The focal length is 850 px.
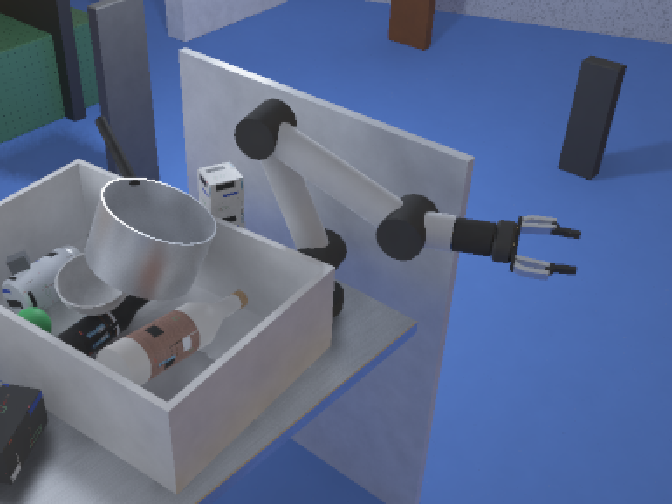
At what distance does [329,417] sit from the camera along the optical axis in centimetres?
199.6

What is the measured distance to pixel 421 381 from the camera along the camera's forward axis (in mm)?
1730

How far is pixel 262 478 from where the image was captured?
2.035 m

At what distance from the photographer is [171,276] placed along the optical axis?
1.365 metres

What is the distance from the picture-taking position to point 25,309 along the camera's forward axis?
142.1 cm

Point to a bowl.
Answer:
(86, 288)

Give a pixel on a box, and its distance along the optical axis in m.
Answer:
(6, 433), 1.188 m

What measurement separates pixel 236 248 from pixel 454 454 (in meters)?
0.947

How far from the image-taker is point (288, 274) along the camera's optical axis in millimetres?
1438

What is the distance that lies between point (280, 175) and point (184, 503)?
21.52 inches

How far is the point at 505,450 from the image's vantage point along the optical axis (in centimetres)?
215.4

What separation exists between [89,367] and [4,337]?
0.679ft

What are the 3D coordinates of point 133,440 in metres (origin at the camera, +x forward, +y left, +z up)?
(1.203, 0.290, -0.271)

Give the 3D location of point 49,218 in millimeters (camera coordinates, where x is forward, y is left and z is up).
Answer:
(1612, 553, 65)

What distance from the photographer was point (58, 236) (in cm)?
164.9
